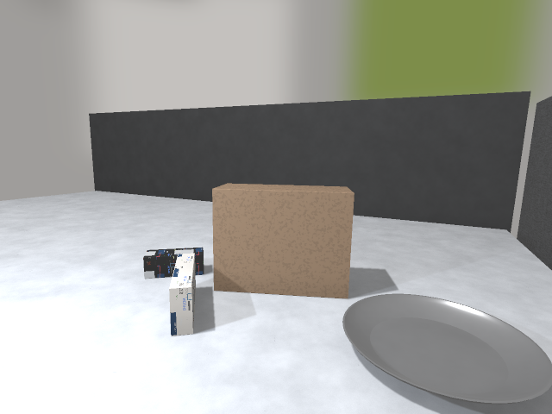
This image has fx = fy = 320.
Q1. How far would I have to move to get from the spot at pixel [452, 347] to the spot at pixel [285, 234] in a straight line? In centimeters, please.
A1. Approximately 26.4 cm.

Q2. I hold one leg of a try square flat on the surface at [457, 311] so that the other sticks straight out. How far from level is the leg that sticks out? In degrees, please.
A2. Approximately 57°.

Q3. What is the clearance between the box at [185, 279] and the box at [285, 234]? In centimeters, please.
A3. Approximately 3.0 cm.

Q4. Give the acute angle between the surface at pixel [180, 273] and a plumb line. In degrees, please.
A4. Approximately 90°.

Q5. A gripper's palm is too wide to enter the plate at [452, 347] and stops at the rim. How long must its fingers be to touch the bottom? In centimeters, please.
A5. Approximately 2.0 cm.

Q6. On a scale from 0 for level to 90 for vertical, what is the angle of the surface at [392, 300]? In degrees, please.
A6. Approximately 36°.

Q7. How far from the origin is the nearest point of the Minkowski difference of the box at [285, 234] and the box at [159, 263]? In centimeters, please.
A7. Approximately 3.9 cm.

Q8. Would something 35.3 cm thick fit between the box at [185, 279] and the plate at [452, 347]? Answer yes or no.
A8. No.

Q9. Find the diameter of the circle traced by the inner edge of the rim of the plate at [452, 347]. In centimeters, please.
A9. Approximately 21.0 cm.

